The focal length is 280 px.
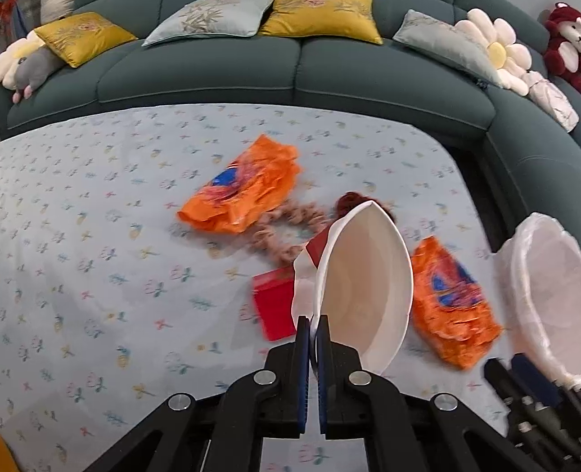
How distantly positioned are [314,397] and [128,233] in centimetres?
24.7

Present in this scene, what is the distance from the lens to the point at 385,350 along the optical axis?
130mm

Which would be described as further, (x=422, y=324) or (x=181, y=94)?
(x=181, y=94)

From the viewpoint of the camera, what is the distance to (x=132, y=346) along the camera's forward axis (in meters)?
0.200

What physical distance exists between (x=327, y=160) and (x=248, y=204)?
0.133 m

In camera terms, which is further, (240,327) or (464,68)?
(464,68)

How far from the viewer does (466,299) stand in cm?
22.6

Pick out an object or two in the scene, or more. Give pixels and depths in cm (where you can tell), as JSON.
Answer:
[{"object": "red paper cup", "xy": [366, 283], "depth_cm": 14.4}, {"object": "red plush bear", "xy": [569, 44]}, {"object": "red packet", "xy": [274, 305], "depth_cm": 20.4}, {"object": "desk", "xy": [86, 247], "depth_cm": 25.3}, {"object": "dark red scrunchie", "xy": [350, 199], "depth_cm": 27.5}]

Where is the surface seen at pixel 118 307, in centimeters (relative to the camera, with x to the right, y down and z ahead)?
(-16.4, 6.4, 22.0)

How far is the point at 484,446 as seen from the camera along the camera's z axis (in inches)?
1.65

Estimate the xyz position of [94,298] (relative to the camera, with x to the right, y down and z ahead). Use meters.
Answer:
(-0.197, 0.058, 0.222)

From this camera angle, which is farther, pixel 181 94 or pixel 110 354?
pixel 181 94

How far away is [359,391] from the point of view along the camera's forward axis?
6.8cm

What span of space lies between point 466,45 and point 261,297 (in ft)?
3.632

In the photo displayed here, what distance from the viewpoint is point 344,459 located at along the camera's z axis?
0.520 ft

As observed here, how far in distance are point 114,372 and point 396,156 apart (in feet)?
1.389

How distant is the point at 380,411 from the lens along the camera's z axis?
59mm

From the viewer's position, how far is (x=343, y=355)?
0.090 meters
